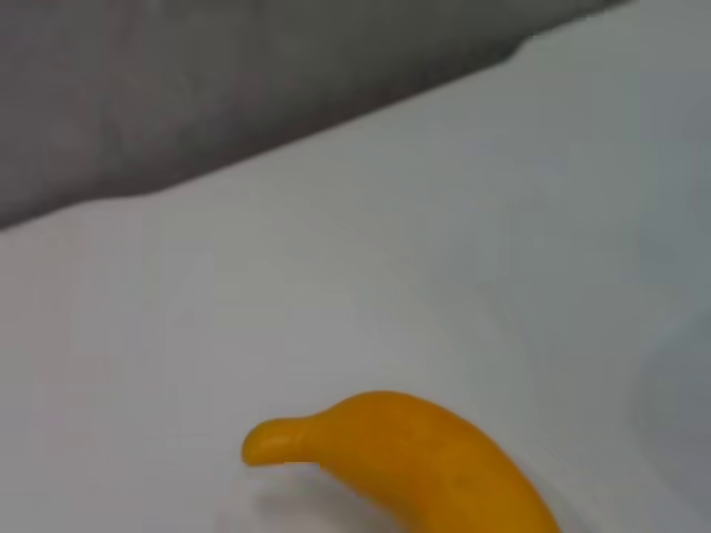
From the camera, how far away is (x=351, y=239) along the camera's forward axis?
361mm

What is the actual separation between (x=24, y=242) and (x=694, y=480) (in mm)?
359

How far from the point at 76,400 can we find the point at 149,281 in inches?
3.12

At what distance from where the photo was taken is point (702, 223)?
1.089ft

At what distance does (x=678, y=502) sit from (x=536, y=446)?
1.85 inches

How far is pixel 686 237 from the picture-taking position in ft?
1.07

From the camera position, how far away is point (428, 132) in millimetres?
444

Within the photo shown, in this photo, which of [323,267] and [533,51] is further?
[533,51]

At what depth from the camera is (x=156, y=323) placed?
1.076 ft

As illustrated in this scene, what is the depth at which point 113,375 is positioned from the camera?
304 millimetres

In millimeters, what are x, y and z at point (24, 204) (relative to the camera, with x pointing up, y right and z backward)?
(42, -208, -441)

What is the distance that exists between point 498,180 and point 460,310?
0.368 feet

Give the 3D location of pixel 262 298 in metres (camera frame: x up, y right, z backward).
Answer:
(-0.014, -0.042, -0.333)

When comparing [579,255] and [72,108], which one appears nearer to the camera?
[579,255]

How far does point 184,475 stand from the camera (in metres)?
0.26

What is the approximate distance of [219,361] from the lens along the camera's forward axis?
0.30 meters

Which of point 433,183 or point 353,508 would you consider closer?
point 353,508
